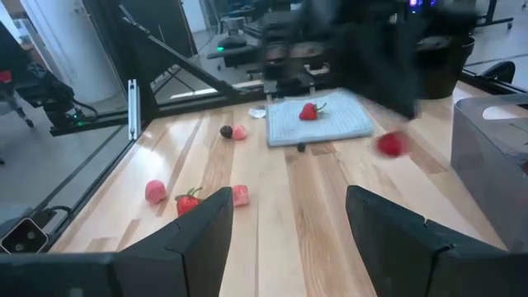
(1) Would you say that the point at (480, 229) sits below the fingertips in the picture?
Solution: yes
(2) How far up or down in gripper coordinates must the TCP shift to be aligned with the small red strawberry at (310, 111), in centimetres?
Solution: down by 5.6 cm
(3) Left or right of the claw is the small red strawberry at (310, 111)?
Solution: right
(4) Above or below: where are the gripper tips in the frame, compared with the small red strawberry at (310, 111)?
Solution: below
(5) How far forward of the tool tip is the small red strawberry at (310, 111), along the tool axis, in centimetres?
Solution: ~40.5 cm
